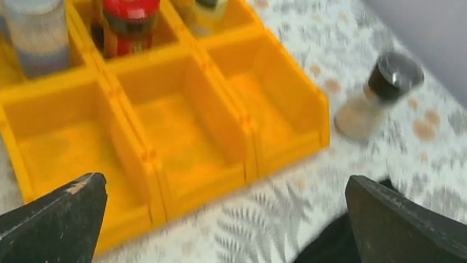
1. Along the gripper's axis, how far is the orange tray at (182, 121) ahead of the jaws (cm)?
28
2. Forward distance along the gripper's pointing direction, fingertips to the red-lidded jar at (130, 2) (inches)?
13
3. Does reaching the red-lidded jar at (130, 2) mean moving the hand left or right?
left
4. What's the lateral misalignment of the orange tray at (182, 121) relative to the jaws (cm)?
left: 6
